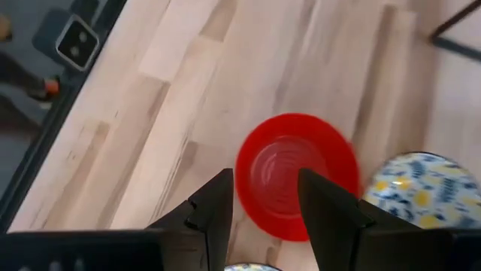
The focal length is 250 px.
**I need to know whether the red bowl near (x=294, y=142) is less than 0.09 m from the hand's fingertips.**
No.

